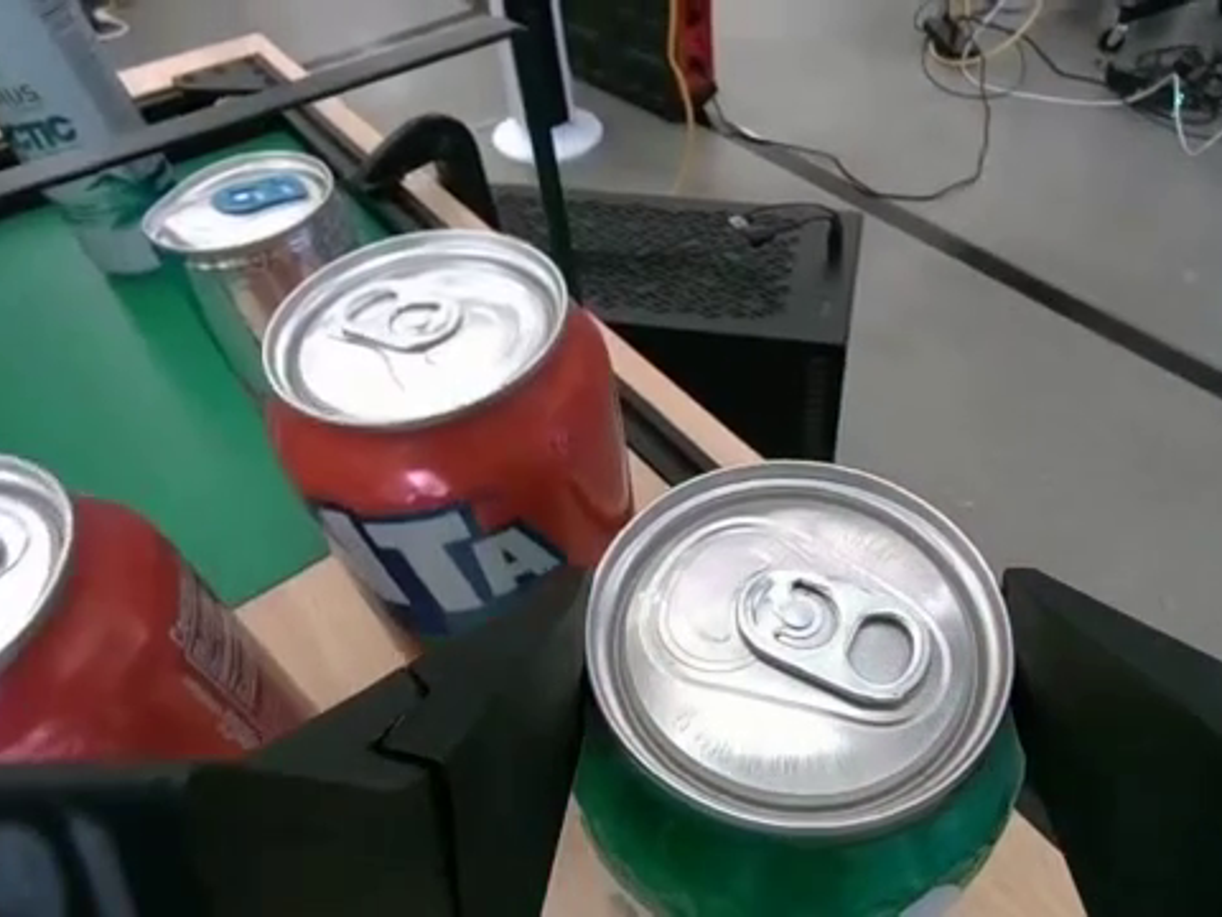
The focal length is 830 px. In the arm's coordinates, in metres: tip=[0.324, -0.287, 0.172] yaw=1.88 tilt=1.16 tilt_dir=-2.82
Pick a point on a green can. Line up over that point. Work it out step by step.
Green can: at (793, 668)
Where the gripper would land: (799, 604)
Gap right in the image ~ -0.002 m
Gap up in the image ~ -0.015 m
Image right, in the arm's axes = (cos(yaw), sin(yaw)) = (cos(1.88), sin(1.88)) = (-0.304, 0.953)
Image up, in the arm's axes = (-sin(yaw), cos(yaw)) = (-0.953, -0.304)
Move = gap right * image right + gap up * image up = -0.002 * (-0.304, 0.953) + (-0.015) * (-0.953, -0.304) = (0.015, 0.003) m
Goal = tip + move = (0.324, -0.287) + (0.015, 0.003) = (0.339, -0.284) m
Length of the move = sqrt(0.015**2 + 0.003**2) = 0.015 m
Already lined up (within 0.02 m)? 0.015 < 0.02, so yes
